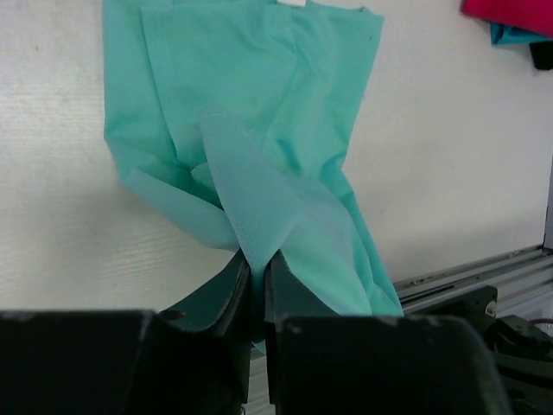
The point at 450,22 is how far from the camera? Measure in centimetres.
40.1
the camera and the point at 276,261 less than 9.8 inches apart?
Yes
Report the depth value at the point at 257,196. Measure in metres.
0.164
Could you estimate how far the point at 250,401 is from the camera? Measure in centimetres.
34.6
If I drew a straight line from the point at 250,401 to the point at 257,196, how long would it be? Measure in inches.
10.7
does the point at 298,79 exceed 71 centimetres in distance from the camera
No
